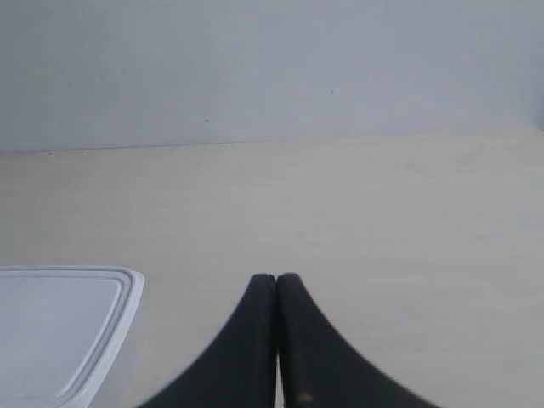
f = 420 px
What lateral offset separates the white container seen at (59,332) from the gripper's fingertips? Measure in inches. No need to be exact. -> left by 6 in
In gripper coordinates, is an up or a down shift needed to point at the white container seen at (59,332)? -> down
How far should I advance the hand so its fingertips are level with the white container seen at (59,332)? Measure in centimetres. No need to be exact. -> 14 cm
